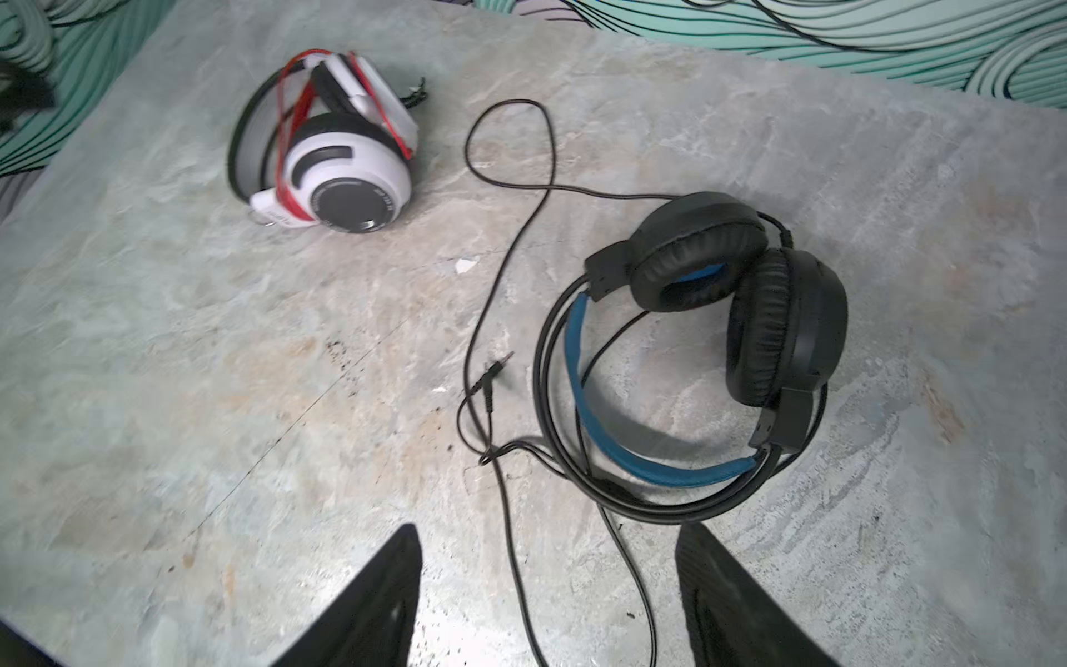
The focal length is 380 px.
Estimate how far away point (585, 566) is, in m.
0.280
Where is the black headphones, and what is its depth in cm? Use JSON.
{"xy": [698, 255], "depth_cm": 24.1}
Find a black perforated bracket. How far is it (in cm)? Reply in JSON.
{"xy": [609, 265], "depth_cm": 28.1}
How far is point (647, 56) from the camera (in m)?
0.416
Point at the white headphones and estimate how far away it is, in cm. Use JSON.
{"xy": [324, 142], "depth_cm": 29.6}
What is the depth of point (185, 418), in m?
0.346
